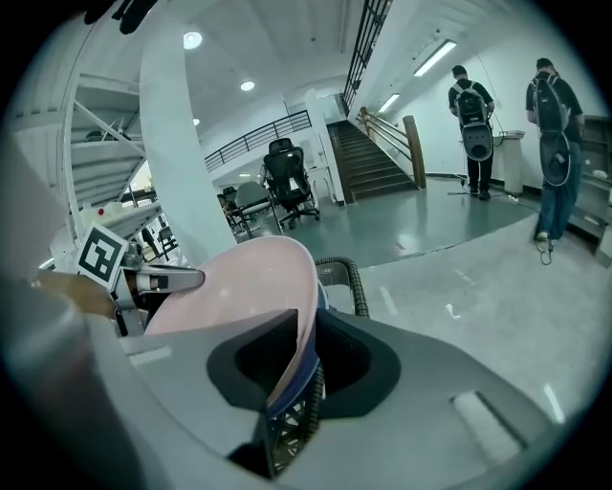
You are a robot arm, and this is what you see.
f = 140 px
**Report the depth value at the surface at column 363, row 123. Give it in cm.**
It's about 336.0cm away.

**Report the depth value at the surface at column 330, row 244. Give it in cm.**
It's about 119.3cm away.

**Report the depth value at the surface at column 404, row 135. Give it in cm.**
It's about 189.4cm away.

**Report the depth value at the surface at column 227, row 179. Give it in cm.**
It's about 584.8cm away.

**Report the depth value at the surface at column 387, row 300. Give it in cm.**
It's about 56.9cm away.

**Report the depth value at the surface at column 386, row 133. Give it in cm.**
It's about 274.1cm away.

